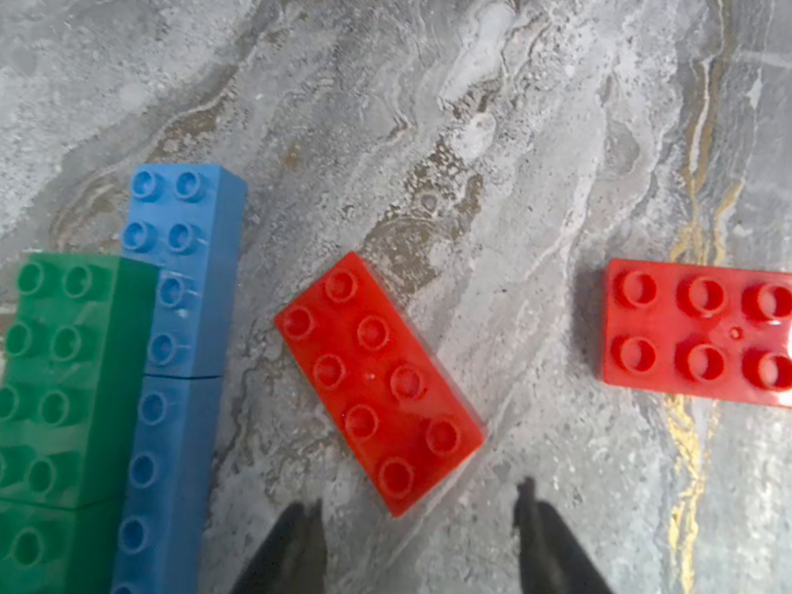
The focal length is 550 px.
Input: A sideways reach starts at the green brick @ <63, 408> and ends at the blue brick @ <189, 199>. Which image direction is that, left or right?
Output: right
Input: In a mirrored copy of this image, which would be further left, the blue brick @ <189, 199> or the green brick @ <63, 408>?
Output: the blue brick
